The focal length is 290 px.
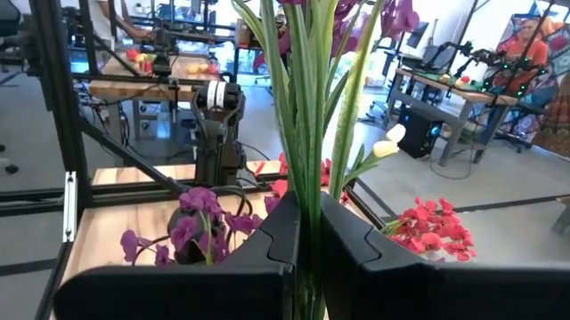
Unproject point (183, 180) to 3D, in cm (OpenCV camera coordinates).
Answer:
(-29.6, 6.8, 85.4)

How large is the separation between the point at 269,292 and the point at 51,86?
71.6 cm

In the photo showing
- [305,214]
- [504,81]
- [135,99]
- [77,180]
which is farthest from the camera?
[504,81]

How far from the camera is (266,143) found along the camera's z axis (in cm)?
319.4

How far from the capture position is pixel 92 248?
0.602 metres

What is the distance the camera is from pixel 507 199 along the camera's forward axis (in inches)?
112.11

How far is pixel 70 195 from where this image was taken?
63.5 centimetres

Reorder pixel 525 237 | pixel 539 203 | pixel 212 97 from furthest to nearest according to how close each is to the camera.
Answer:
pixel 539 203 → pixel 525 237 → pixel 212 97

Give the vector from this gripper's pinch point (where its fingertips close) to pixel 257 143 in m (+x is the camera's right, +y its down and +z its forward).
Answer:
(-0.290, -0.165, 3.055)

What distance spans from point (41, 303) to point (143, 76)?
1.502 m

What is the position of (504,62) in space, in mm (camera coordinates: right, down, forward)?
(2517, -1075, 3261)

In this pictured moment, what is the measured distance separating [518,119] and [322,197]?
534.6 centimetres

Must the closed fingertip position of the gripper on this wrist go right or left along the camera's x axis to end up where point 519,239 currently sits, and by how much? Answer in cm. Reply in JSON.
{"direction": "right", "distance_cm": 186.7}

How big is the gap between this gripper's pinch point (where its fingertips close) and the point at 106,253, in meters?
0.640

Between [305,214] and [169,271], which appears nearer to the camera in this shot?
[169,271]

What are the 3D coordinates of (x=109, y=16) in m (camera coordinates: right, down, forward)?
(-1.305, -1.053, 2.146)

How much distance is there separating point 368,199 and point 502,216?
123.3cm

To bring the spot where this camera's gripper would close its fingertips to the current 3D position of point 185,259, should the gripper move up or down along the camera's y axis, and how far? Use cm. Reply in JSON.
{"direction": "down", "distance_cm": 14.0}

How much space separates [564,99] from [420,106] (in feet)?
7.767

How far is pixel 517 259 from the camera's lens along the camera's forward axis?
6.775 feet

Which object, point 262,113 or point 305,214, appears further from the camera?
point 262,113

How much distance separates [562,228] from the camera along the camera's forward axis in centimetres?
244.4

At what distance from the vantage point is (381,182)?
2.809 meters

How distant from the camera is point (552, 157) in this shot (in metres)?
4.172

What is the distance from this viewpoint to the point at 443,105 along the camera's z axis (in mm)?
3514

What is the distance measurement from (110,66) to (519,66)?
13.470 feet
